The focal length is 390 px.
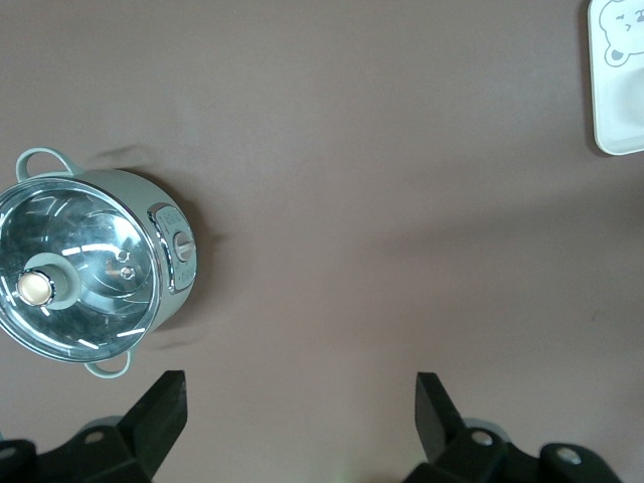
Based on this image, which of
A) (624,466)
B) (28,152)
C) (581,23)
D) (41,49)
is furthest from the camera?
(624,466)

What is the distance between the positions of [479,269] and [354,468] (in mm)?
409

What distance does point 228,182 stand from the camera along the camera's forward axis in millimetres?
580

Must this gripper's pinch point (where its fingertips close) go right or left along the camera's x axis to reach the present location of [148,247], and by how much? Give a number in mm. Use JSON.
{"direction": "left", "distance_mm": 205}

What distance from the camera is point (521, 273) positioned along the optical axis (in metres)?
0.59

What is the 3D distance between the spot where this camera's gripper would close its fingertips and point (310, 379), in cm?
50.7

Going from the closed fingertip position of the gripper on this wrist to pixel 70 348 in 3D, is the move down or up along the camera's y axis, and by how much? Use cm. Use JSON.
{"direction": "down", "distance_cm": 7.5}

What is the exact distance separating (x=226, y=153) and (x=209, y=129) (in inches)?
1.64

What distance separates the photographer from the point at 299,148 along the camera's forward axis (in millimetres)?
564

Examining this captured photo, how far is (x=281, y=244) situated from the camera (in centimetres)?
59.7

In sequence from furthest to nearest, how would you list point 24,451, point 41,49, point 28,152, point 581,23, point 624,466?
point 624,466, point 41,49, point 581,23, point 28,152, point 24,451

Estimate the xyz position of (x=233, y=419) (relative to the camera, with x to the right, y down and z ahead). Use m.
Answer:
(-0.157, 0.299, 0.670)

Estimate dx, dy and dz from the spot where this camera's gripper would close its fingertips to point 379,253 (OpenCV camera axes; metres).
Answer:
(0.093, -0.051, 0.428)

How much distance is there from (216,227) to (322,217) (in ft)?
0.53

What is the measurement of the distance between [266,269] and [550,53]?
0.50 m

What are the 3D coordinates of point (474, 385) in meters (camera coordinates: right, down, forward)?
(0.244, 0.229, 0.634)

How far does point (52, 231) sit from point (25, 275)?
11.8cm

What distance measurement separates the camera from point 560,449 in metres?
0.10

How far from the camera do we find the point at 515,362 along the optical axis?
24.46 inches

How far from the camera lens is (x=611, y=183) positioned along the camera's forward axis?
0.55 meters

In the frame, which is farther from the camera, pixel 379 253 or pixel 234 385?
pixel 234 385

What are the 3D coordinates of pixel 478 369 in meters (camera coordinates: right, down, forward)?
(0.248, 0.200, 0.627)

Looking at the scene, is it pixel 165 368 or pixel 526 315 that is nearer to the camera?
pixel 526 315

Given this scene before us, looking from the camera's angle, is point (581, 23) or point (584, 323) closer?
point (581, 23)

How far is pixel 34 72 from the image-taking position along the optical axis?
55.8cm

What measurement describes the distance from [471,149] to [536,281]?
0.23 m

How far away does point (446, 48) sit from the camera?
0.53 meters
